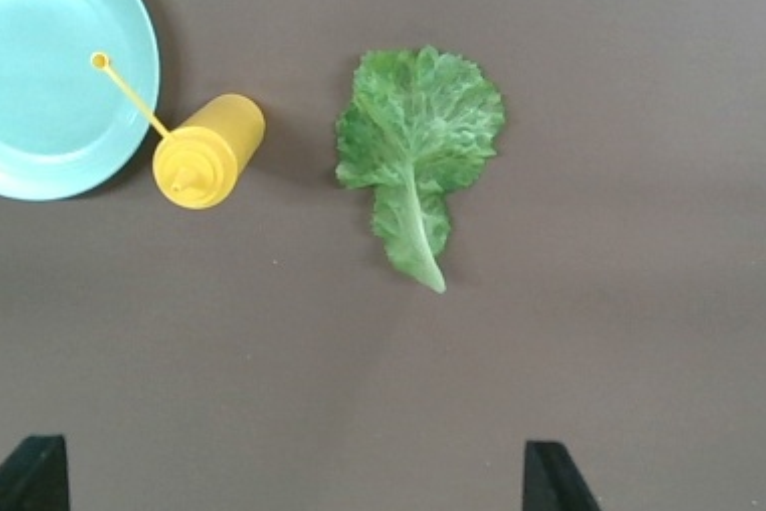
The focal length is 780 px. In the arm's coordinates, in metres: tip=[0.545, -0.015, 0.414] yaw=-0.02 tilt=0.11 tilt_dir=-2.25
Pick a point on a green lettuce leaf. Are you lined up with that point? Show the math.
Green lettuce leaf: pixel (423, 117)
Going straight down, the gripper lands at: (372, 145)
Gap right in the image ≈ 0.036 m
Gap up in the image ≈ 0.021 m
Image right, in the arm's axes = (cos(yaw), sin(yaw)) = (cos(-0.02), sin(-0.02)) = (1.000, -0.020)
Image up, in the arm's axes = (-sin(yaw), cos(yaw)) = (0.020, 1.000)
Move = gap right × image right + gap up × image up = 0.036 × (1.000, -0.020) + 0.021 × (0.020, 1.000) = (0.036, 0.020) m
Goal = tip + move = (0.545, -0.015) + (0.036, 0.020) = (0.581, 0.005) m
Length of the move = √(0.036² + 0.020²) = 0.041 m
Lined up (within 0.02 m)? 0.041 ≥ 0.02, so no
